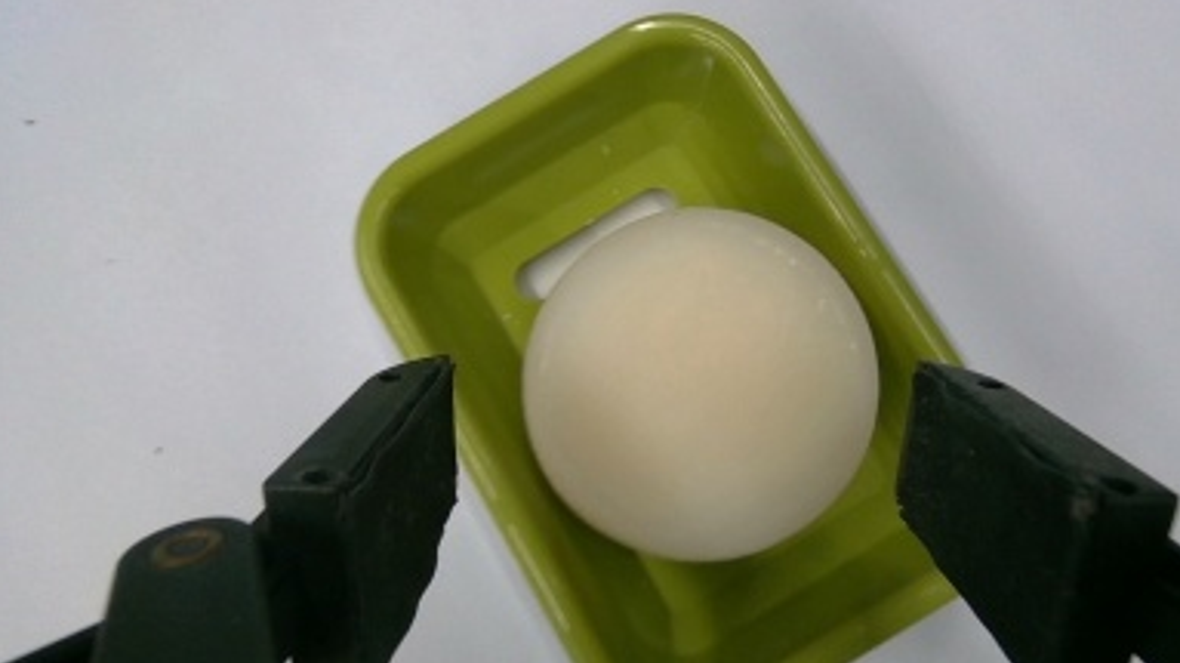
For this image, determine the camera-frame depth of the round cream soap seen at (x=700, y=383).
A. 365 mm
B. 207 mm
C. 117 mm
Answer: C
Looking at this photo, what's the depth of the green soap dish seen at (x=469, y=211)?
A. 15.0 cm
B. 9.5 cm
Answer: A
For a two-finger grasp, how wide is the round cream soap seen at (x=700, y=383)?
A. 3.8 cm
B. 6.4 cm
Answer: B
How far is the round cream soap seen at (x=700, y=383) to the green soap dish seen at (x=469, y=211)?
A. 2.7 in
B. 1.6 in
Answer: A
